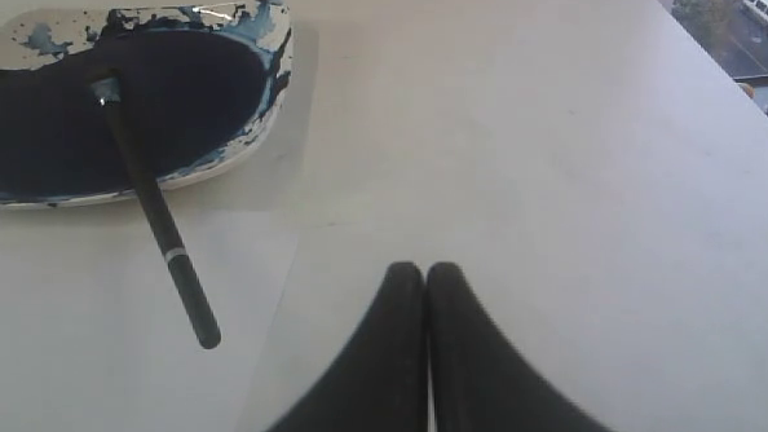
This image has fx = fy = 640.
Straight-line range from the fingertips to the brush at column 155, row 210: 0.239m.
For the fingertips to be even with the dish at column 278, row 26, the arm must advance 0.400m.
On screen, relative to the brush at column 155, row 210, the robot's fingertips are lower.
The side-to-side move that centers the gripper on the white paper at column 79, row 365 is 0.149m left.
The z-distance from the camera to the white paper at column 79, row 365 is 0.289m.
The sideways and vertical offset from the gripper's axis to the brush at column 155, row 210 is 0.127m left and 0.070m down.
